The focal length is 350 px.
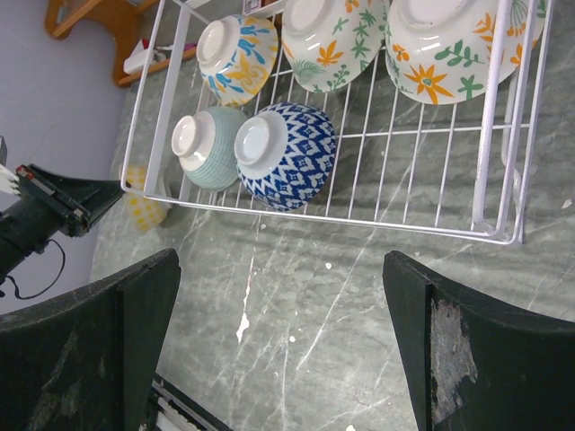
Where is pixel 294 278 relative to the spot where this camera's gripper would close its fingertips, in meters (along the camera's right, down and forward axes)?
(0.003, 0.059, 0.260)

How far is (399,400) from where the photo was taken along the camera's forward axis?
313mm

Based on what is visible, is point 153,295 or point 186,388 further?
point 186,388

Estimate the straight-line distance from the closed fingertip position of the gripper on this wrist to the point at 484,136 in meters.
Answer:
0.114

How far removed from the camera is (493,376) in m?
0.071

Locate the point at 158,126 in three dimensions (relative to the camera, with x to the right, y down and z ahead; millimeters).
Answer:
(-173, -111, 449)

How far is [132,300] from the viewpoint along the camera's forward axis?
0.333 feet

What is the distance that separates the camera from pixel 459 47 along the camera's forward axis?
0.245 m

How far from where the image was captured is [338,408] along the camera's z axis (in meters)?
0.349

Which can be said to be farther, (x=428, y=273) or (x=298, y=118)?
(x=298, y=118)

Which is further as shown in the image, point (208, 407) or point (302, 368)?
point (208, 407)

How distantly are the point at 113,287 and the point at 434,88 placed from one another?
26.9 centimetres

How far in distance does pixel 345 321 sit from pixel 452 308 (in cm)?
28.4

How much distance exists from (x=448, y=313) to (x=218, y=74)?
1.312ft

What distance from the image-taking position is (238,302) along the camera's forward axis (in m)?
0.462

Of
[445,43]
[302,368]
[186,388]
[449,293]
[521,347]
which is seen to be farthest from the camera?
[186,388]

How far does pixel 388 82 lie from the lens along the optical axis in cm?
37.0

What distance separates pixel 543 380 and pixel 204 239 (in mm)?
503

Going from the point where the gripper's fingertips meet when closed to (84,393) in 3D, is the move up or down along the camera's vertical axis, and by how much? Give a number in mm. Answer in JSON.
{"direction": "down", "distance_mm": 24}

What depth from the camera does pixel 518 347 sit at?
0.063 metres

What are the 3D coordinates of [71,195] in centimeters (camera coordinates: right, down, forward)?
(-28.5, -2.3, 44.7)

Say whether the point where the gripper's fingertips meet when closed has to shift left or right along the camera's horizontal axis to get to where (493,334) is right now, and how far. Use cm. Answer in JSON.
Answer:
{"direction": "right", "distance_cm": 4.3}

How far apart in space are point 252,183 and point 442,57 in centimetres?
19.6

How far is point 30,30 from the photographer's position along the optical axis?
682mm

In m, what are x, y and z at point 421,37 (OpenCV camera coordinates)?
(0.092, -0.127, 0.252)

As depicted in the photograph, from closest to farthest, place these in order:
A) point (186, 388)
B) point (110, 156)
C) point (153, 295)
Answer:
1. point (153, 295)
2. point (186, 388)
3. point (110, 156)

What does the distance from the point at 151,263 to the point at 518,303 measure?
27.1cm
